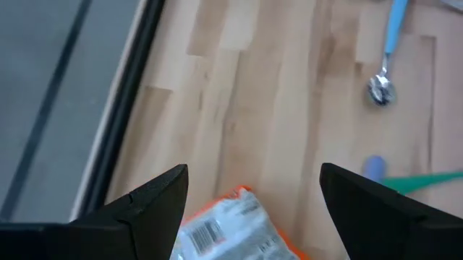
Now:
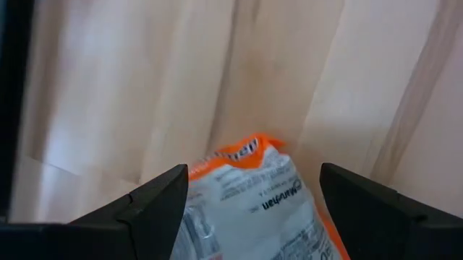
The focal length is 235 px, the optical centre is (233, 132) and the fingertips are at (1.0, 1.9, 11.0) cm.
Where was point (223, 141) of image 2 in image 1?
[223, 191]
